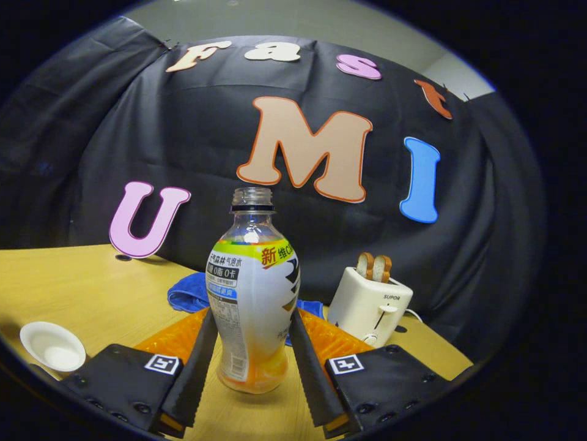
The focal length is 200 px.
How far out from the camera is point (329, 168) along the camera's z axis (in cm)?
52.9

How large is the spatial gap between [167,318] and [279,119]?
654 millimetres

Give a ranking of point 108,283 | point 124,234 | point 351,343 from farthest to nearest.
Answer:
point 124,234, point 108,283, point 351,343

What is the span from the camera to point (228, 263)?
0.09 metres

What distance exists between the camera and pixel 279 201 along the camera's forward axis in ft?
1.78

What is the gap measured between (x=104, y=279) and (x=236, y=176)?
1.603 feet

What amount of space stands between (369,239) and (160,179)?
2.329 feet

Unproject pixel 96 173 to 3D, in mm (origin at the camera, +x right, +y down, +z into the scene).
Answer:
(-730, -222, 431)

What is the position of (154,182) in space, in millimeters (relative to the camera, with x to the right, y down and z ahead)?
(-479, -160, 542)

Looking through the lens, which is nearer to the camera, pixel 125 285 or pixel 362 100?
pixel 125 285

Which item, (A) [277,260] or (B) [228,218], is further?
(B) [228,218]

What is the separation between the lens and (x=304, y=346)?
0.08 m

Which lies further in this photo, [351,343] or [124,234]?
[124,234]

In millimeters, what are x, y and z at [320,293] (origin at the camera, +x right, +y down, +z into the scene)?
(89, 245, 544)

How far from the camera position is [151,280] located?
38.2 cm

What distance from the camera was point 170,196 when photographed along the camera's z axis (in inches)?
21.11

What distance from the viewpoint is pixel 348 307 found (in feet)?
1.09

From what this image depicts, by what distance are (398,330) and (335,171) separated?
1.835ft

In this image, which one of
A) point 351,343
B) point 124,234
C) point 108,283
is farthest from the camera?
point 124,234

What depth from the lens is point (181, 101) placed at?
0.51 meters

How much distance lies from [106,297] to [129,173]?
52.6cm

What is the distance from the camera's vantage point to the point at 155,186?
544 millimetres

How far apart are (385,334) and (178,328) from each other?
1.237ft
